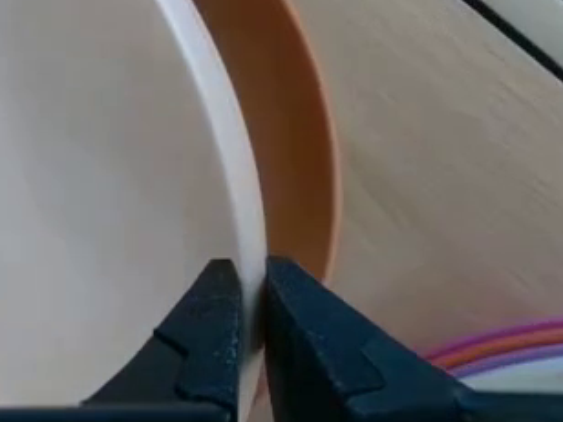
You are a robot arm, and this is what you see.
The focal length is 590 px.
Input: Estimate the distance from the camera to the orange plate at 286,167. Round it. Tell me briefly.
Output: Maybe 7 inches.
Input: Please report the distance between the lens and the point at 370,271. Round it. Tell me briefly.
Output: Roughly 7 inches from the viewpoint.
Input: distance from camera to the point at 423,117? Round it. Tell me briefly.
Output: Looks like 7 inches.
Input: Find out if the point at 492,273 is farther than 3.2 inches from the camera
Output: Yes
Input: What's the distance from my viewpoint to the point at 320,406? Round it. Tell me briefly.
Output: About 3 inches.
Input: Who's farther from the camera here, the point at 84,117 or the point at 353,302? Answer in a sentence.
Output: The point at 353,302 is the more distant one.
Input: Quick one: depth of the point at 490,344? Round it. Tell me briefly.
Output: Around 6 inches.
